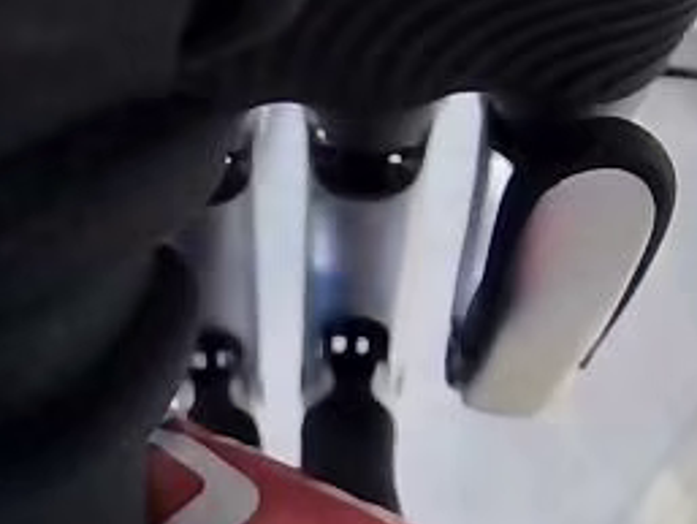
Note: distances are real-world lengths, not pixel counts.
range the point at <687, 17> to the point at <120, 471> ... 2.6 inches
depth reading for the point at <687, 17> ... 3.4 inches
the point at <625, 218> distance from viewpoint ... 4.2 inches
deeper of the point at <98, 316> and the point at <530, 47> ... the point at <530, 47>
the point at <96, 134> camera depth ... 2.2 inches
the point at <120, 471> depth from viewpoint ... 2.7 inches
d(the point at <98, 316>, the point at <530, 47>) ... 1.9 inches
